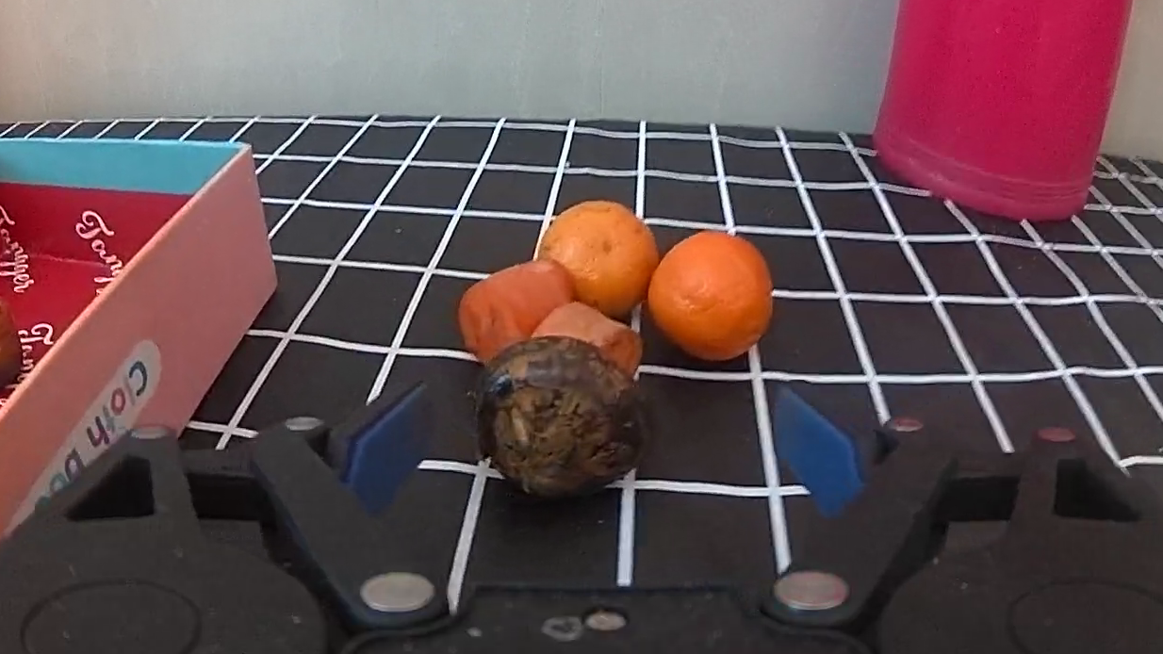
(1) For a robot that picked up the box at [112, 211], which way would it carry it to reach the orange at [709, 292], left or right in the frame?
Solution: right
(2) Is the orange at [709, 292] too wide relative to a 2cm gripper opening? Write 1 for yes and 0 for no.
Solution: 1
